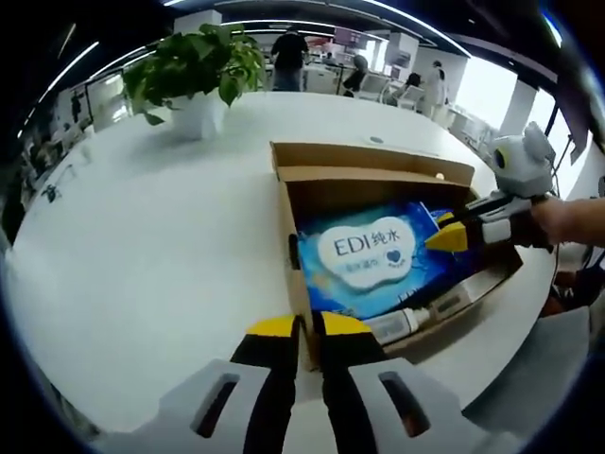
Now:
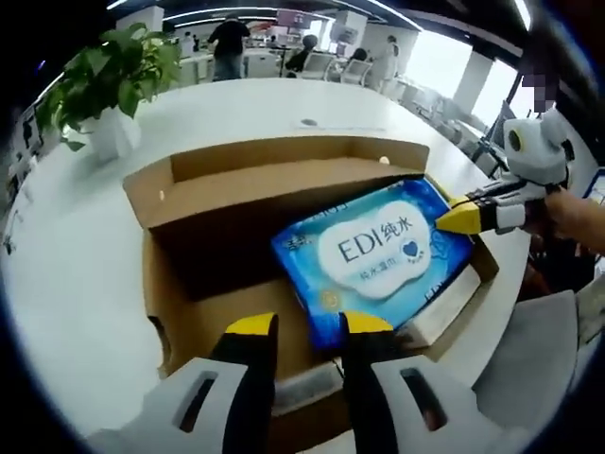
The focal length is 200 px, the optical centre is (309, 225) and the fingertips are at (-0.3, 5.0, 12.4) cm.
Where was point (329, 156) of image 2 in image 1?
[393, 168]
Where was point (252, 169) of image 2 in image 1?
[332, 167]
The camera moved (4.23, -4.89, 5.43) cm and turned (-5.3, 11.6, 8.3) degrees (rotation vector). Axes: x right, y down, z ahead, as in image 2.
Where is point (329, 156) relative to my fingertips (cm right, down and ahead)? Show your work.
Match in image 1: (393, 168)
Lens distortion: too large to triangulate
Depth ~ 32.0 cm
Right of the camera ~ 3.3 cm
Down from the camera ~ -11.5 cm
Offset = (right, down, depth) - fingertips = (3.3, -11.5, 32.0) - (-0.3, 5.0, 12.4) = (3.6, -16.5, 19.6) cm
Between the fingers? no
